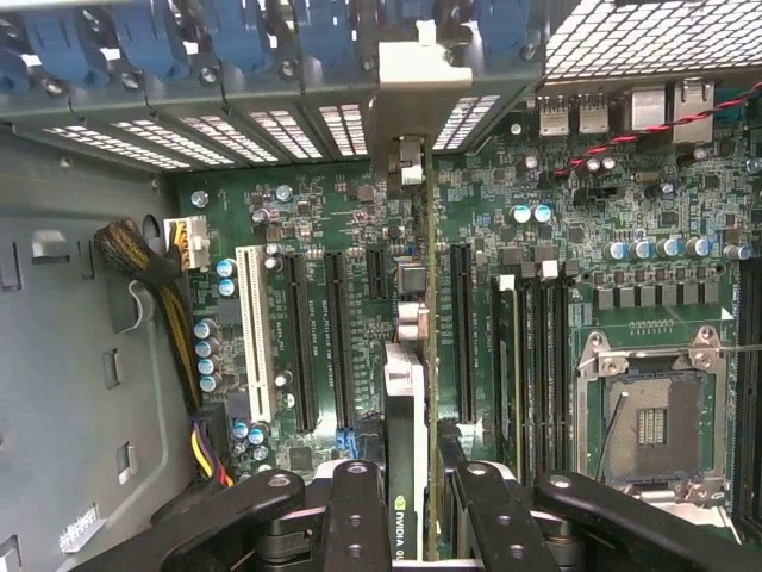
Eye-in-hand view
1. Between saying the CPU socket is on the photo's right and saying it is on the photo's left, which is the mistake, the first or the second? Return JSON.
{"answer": "the second"}
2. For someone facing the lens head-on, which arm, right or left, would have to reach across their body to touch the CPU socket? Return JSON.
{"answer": "right"}
